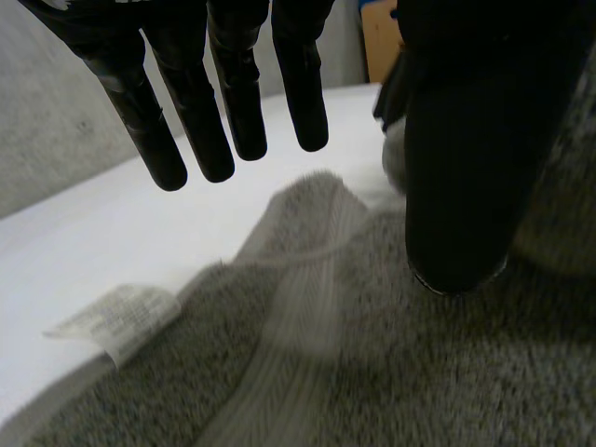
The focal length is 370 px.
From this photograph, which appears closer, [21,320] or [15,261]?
[21,320]

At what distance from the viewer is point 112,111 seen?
596 mm

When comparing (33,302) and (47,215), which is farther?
(47,215)

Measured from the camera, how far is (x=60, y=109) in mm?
534

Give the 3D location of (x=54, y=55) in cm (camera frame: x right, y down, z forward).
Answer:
(-35.1, -24.6, 52.0)

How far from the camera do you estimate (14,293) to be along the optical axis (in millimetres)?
298

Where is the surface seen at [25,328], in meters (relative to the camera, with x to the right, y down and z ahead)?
(-0.188, 0.070, 0.250)

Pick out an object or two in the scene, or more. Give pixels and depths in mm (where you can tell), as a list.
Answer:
- white label [117,317]
- towel [392,372]
- table [111,233]: 365 mm

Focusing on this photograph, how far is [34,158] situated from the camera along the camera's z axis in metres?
0.514

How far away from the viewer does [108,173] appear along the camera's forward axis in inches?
22.81

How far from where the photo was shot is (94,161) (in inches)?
22.84

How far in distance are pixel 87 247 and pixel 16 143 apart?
0.268 metres

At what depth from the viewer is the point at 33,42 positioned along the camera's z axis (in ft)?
1.637

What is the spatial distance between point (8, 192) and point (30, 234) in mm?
129

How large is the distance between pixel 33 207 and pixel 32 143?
8.9cm

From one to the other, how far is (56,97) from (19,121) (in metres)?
0.063

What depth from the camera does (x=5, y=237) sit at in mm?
424

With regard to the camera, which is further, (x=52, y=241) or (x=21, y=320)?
(x=52, y=241)
